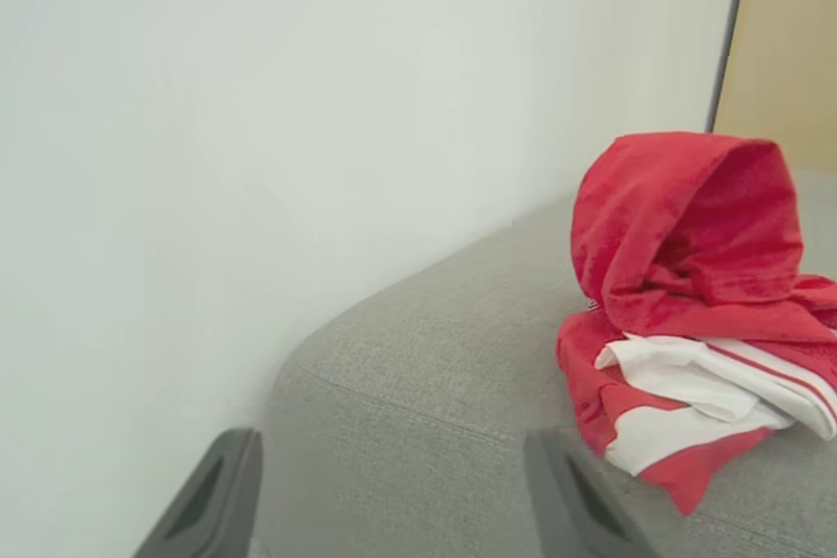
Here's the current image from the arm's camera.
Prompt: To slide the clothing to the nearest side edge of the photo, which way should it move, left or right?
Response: Right

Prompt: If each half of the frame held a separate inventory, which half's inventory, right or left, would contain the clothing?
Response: Right

